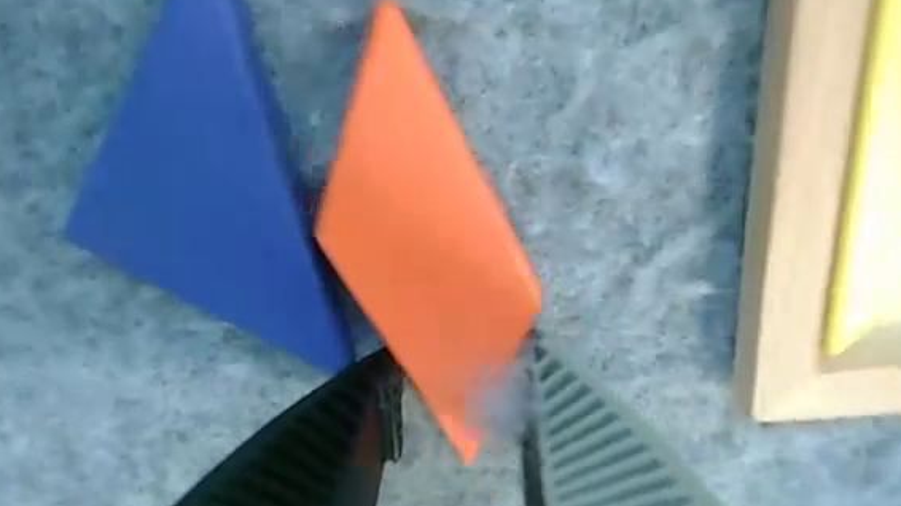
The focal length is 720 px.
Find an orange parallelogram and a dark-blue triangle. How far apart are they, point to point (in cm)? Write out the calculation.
Orange parallelogram: pixel (416, 215), depth ≈ 10.4 cm
Dark-blue triangle: pixel (201, 185), depth ≈ 10.5 cm
Gap across the image ≈ 3.2 cm
Depth gap = 10.5 − 10.4 = 0.1 cm
Distance = √(gap across the image² + depth gap²) = √(3.2² + 0.1²) = 3.2 cm
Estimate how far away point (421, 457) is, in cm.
13.2
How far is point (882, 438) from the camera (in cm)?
12.9
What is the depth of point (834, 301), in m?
0.11
